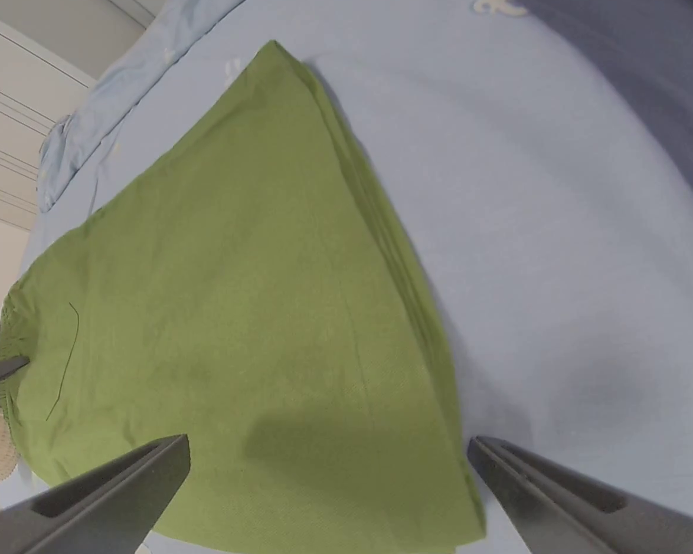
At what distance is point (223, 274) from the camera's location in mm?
149

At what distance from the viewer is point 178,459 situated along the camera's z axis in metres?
0.077

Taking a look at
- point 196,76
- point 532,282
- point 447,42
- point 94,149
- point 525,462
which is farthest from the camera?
point 94,149

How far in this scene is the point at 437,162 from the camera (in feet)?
0.404

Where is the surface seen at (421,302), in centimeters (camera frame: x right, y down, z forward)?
(2.7, 0.9, 10.7)

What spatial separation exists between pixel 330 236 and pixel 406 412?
0.243 feet

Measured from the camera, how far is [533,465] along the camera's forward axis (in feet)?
0.211

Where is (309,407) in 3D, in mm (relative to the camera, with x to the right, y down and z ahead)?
(-13, 46, 102)

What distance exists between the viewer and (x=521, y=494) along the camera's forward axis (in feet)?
0.195

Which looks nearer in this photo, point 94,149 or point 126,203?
point 126,203

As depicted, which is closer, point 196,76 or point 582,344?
point 582,344

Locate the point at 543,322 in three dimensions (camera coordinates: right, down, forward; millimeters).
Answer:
(63, 14, 88)

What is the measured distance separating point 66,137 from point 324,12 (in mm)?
911

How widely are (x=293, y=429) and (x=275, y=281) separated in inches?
2.47

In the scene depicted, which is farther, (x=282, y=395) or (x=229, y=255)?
(x=229, y=255)

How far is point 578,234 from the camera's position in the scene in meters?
0.090

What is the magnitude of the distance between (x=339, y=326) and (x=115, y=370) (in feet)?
0.555

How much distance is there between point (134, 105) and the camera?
43.9cm

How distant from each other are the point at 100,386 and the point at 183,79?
373 mm

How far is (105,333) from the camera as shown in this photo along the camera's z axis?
186 mm

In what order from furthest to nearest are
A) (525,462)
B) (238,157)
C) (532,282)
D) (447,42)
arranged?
1. (238,157)
2. (447,42)
3. (532,282)
4. (525,462)

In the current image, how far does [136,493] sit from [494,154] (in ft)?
0.528

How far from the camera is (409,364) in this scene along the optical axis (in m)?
0.095
